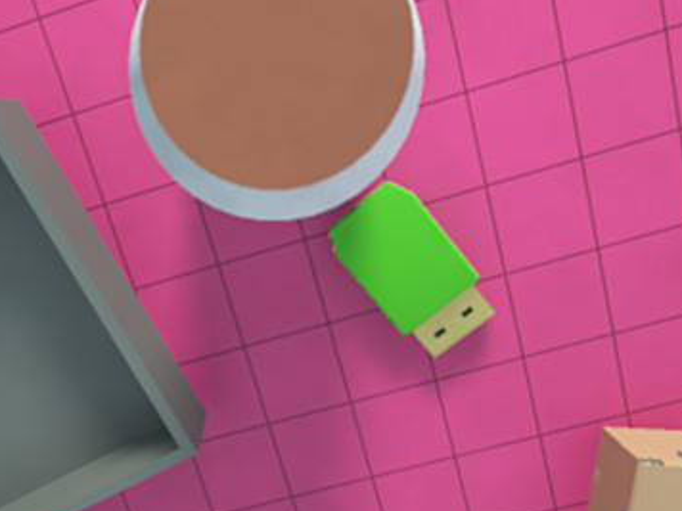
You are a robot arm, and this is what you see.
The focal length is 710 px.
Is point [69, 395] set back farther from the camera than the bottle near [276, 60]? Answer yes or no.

Yes.

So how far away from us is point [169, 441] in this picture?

7.3 in.

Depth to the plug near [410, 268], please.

7.6 in.

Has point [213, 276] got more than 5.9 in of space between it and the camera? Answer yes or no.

Yes.

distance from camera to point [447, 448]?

8.4 in.

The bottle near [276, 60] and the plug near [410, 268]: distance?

4.7 in.

